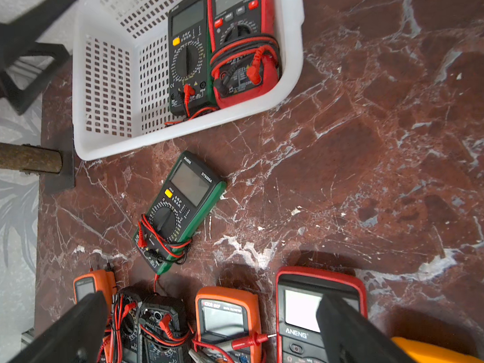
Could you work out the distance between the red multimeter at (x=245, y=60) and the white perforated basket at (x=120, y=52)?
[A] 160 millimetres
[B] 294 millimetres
B

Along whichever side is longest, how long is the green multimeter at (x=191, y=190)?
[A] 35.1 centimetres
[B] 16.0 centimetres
B

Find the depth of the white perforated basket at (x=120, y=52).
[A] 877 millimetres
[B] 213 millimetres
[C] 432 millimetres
C

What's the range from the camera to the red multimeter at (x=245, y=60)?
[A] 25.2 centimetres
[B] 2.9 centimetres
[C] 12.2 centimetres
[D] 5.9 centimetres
A

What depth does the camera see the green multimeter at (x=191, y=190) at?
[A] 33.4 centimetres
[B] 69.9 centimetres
A

